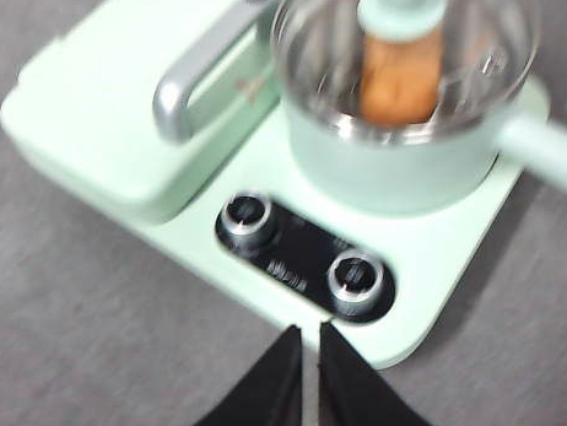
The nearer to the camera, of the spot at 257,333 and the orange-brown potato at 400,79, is the orange-brown potato at 400,79.
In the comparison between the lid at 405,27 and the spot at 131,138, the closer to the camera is the lid at 405,27.
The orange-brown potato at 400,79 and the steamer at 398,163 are 5.2 cm apart.
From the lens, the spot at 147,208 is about 38.0 cm away.
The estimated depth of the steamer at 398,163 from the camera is 31.8 cm.
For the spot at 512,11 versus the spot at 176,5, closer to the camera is the spot at 512,11.
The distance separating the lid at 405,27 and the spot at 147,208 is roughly 20.2 cm.
